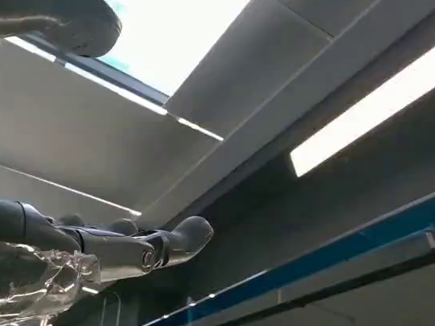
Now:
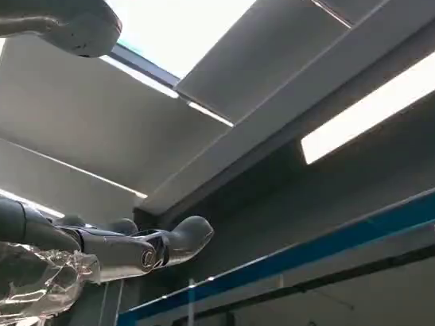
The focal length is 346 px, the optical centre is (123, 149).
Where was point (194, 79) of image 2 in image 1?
[182, 95]
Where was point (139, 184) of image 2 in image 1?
[133, 202]
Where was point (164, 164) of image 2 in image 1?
[156, 180]
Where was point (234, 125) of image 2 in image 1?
[225, 139]
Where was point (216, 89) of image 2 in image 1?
[205, 104]
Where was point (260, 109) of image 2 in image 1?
[249, 122]
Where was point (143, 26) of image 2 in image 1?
[129, 45]
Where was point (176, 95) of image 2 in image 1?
[165, 112]
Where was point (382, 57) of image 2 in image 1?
[364, 68]
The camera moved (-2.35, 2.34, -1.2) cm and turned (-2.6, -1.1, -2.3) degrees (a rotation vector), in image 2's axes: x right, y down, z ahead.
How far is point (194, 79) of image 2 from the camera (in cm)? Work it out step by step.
Match in image 1: (182, 95)
Lens distortion: small
With the camera's turn undone = (182, 95) rotated by (2.6, 1.1, 2.3) degrees = (192, 81)
Parallax in x = 192 − 194 = -2 px, too small to triangulate
Depth ≈ 297.9 cm
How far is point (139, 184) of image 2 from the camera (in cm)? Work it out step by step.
Match in image 1: (133, 202)
Lens distortion: small
With the camera's turn undone = (133, 202) rotated by (2.6, 1.1, 2.3) degrees = (138, 187)
Parallax in y = 187 − 184 = 3 px, too small to triangulate
Depth ≈ 396.3 cm
